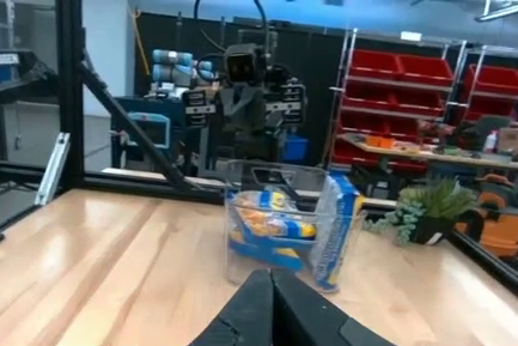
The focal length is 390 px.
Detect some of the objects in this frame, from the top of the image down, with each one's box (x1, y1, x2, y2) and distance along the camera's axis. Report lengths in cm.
red storage bin: [349, 50, 403, 80], 362.8 cm
red storage bin: [397, 55, 453, 87], 357.1 cm
red storage bin: [342, 81, 395, 110], 370.7 cm
red storage bin: [392, 89, 444, 117], 366.0 cm
red storage bin: [465, 96, 516, 121], 370.9 cm
red storage bin: [340, 109, 390, 136], 383.5 cm
red storage bin: [385, 117, 419, 142], 371.4 cm
clear plastic bin: [225, 160, 365, 292], 43.9 cm
green potted plant: [365, 178, 475, 245], 63.2 cm

